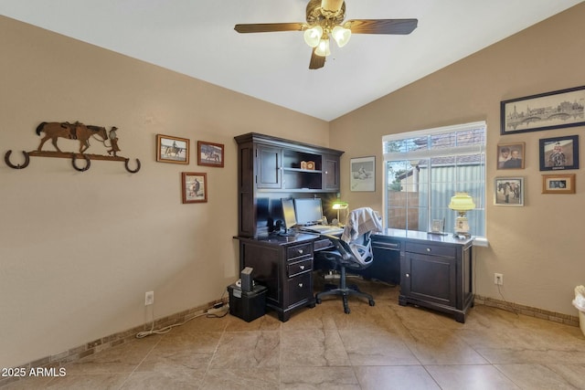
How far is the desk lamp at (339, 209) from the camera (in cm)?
408.2
